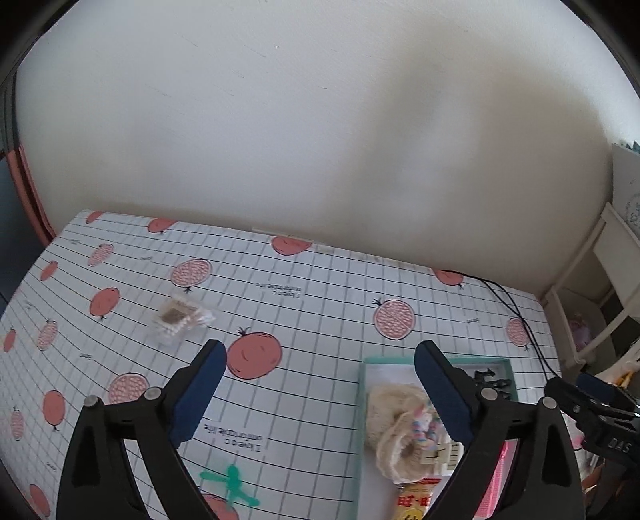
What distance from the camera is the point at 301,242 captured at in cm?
42.2

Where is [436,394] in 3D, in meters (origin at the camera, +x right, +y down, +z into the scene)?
(0.044, 0.044, 0.076)

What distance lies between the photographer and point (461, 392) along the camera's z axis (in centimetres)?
6.3

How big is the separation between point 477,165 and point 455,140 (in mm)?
61

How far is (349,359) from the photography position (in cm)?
29.2

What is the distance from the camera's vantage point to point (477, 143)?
11.37 inches

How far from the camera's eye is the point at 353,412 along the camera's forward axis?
9.69 inches

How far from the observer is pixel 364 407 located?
226 millimetres

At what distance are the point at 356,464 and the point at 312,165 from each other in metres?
0.432

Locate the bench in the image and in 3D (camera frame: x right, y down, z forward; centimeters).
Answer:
[312,320], at (-0.9, 5.9, 32.5)

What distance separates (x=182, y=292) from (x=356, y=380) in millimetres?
276

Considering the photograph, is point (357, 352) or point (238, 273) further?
point (238, 273)

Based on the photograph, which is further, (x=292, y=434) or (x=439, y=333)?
(x=439, y=333)

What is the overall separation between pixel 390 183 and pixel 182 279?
0.374 metres

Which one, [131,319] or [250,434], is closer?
[250,434]

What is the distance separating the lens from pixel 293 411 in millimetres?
242

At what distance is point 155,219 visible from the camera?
438mm

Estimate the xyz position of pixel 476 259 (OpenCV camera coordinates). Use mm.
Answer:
(331, -34, 440)
